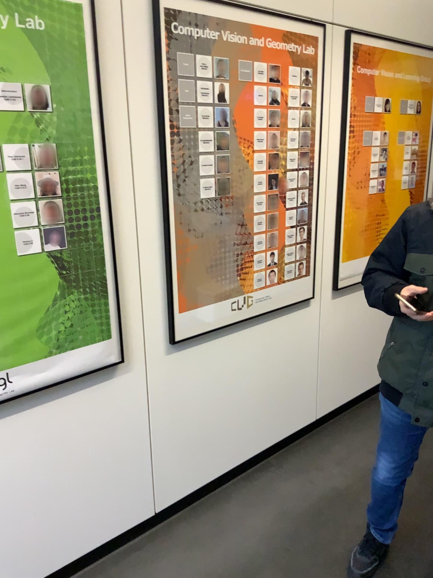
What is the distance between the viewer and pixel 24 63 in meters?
1.38

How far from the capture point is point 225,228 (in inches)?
79.6

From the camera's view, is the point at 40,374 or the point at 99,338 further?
the point at 99,338

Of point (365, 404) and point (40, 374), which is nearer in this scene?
point (40, 374)

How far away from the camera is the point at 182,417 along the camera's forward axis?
2.12 metres

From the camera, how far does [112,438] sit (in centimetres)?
188

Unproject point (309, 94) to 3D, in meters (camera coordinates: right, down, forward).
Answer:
(0.43, -0.86, 2.20)

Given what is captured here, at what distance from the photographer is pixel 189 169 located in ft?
6.05

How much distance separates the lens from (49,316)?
1.58 m

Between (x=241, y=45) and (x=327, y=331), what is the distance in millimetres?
1548

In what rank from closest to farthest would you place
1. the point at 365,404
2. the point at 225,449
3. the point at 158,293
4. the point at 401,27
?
the point at 158,293 → the point at 225,449 → the point at 401,27 → the point at 365,404

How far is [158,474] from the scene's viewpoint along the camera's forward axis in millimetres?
2082

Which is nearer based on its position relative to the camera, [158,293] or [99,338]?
[99,338]

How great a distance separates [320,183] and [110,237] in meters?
1.19

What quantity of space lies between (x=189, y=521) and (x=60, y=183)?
157cm

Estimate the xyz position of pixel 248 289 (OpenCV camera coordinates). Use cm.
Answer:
(15, 3, 218)

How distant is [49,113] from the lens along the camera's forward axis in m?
1.46

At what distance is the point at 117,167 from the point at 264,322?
1.05 metres

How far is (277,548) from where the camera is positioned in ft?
6.58

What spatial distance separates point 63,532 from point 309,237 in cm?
170

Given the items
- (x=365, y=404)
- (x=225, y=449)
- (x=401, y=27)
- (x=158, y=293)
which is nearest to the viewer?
(x=158, y=293)

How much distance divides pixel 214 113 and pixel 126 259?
2.20 feet

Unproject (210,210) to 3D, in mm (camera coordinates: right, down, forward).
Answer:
(-24, -295, 1947)
